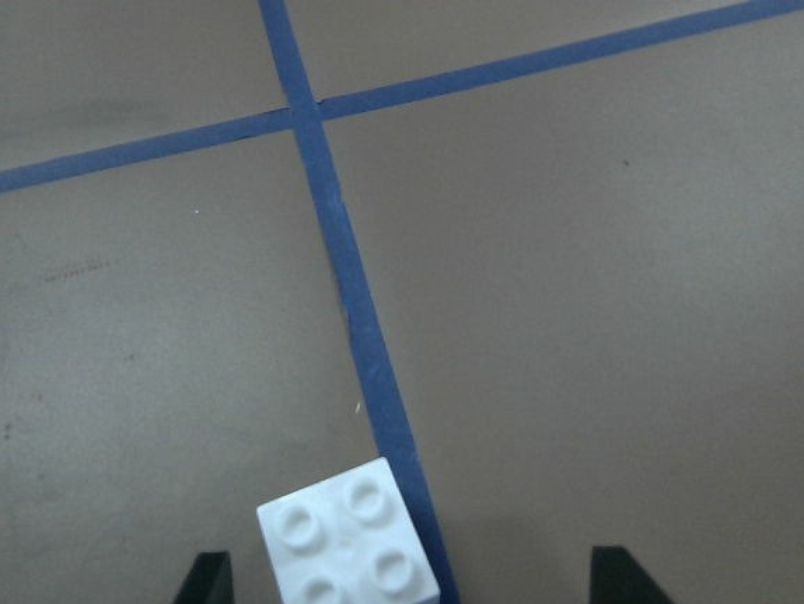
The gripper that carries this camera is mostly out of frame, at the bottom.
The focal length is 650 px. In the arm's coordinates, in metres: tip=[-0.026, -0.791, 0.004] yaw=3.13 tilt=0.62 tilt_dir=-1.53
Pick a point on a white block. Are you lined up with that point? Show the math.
White block: pixel (352, 571)
Going straight down, the gripper lands at: (409, 575)
Error right in the image ≈ -0.013 m
Error up in the image ≈ -0.004 m
Image right, in the arm's axes = (cos(yaw), sin(yaw)) = (cos(3.13), sin(3.13)) = (-1.000, 0.012)
Image up, in the arm's axes = (-sin(yaw), cos(yaw)) = (-0.012, -1.000)
Move = error right × image right + error up × image up = -0.013 × (-1.000, 0.012) + (-0.004) × (-0.012, -1.000) = (0.013, 0.004) m
Target = tip + move = (-0.026, -0.791) + (0.013, 0.004) = (-0.013, -0.787) m
Length of the move = √(0.013² + 0.004²) = 0.014 m
Lined up (within 0.02 m)? 0.014 < 0.02, so yes
